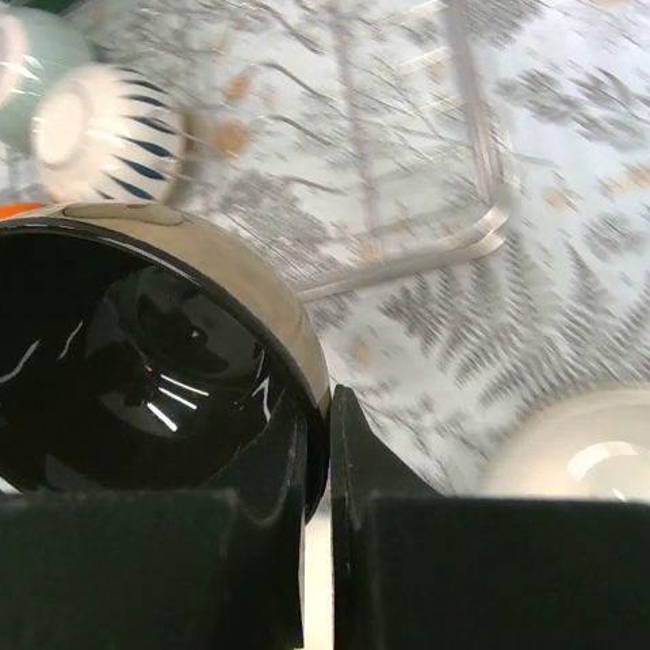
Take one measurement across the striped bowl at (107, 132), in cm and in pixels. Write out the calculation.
Real size ≈ 10.0 cm
Opposite edges: (31, 132), (184, 132)
Size in the image = 184 - 31 = 153 px
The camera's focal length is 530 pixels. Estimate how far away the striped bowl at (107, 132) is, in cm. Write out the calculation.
Distance from the camera = focal length * real size / size in the image = 530 * 10.0 / 153 = 34.6 cm
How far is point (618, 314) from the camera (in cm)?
27.0
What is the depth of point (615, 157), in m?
0.276
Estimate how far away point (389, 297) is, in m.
0.322
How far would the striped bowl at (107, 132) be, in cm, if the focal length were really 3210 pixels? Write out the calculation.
Distance from the camera = focal length * real size / size in the image = 3210 * 10.0 / 153 = 209.8 cm
